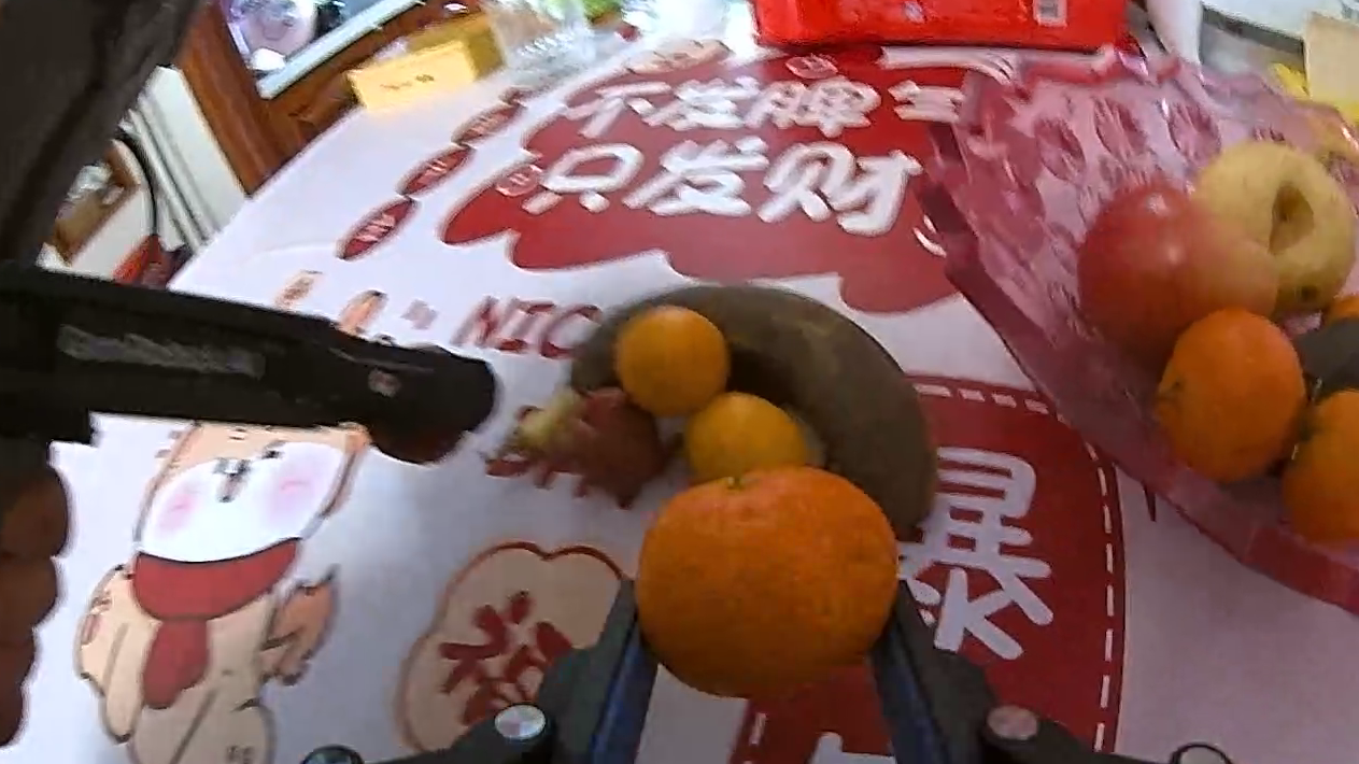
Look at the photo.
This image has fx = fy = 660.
If the tangerine seen at (763, 576) and the red apple swapped places, which one would move leftward in the picture, the tangerine seen at (763, 576) or the red apple?
Options: the red apple | the tangerine
-> the red apple
If the camera were pointing due south, would the tangerine seen at (763, 576) be west or east of the red apple?
Options: west | east
-> east
In a coordinate system for this image where y increases upward, would the red apple get a lower y value than the tangerine seen at (763, 576)?
Options: no | yes
-> no
Suppose a depth-based mist overlay is applied to the picture. Which of the tangerine seen at (763, 576) or the red apple would be hidden more by the mist?
Options: the tangerine | the red apple
-> the red apple
Would the lens need a longer focus distance for the tangerine seen at (763, 576) than for the red apple?
Options: no | yes
-> no
